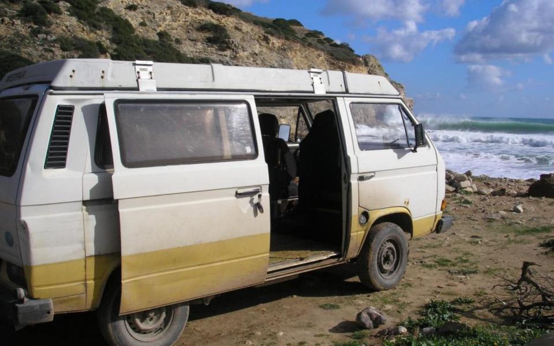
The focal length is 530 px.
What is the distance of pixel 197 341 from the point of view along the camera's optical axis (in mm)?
4898

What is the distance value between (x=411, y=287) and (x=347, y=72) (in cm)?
270

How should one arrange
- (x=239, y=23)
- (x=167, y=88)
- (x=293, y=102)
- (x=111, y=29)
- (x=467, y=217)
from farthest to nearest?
(x=239, y=23)
(x=111, y=29)
(x=467, y=217)
(x=293, y=102)
(x=167, y=88)

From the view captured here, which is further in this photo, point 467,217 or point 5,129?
point 467,217

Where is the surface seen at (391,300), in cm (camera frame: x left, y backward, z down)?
(-129, -604, 144)

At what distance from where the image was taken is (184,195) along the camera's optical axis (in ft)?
14.4

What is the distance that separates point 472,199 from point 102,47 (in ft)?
64.3

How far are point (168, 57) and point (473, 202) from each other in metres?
21.0

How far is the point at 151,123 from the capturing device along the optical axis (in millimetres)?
4418

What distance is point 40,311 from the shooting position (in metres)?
3.79

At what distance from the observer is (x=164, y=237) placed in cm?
428

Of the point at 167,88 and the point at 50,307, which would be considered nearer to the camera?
the point at 50,307

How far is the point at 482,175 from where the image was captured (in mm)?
21391

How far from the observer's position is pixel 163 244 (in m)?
4.28

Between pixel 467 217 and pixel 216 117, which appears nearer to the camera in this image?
pixel 216 117

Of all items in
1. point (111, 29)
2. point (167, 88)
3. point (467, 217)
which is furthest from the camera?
point (111, 29)

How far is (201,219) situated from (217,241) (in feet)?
0.88

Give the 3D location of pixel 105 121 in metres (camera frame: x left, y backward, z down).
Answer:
(1.35, -4.19, -0.40)

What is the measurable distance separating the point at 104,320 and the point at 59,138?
4.85 ft

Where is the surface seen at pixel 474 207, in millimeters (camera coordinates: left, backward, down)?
(-4227, -11438, 747)

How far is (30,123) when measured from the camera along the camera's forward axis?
13.2 ft

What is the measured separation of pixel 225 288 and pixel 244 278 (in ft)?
0.70

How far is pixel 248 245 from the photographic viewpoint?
15.8ft
